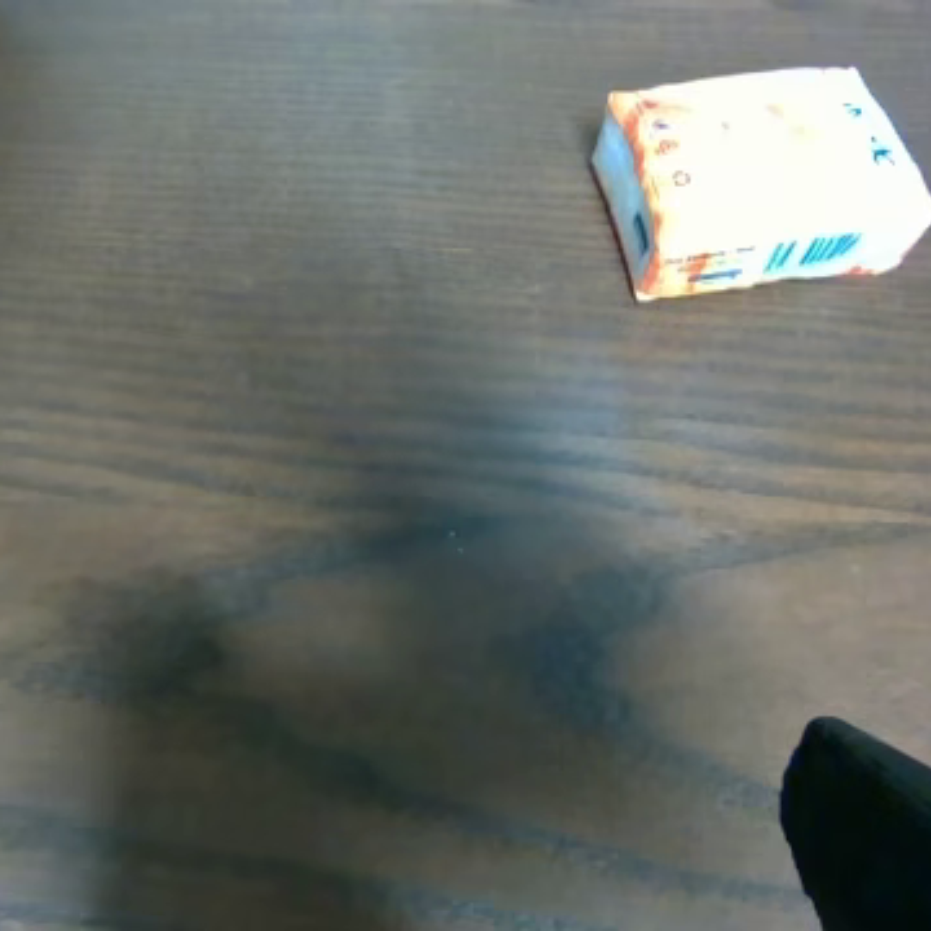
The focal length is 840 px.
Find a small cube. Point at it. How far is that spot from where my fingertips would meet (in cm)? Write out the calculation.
Where the fingertips would meet: at (366, 764), depth ≈ 9.5 cm
Small cube: at (759, 171), depth ≈ 20.9 cm
Ahead = object depth - fingertip depth = 20.9 - 9.5 = 11.4 cm
Right of the fingertips ≈ 9.7 cm
Down from the fingertips ≈ -10.8 cm
Distance = √(ahead² + right² + down²) = √(11.4² + 9.7² + (-10.8)²) = 18.5 cm
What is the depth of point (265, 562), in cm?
19.8
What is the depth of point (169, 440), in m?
0.210
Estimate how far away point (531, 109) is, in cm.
25.4
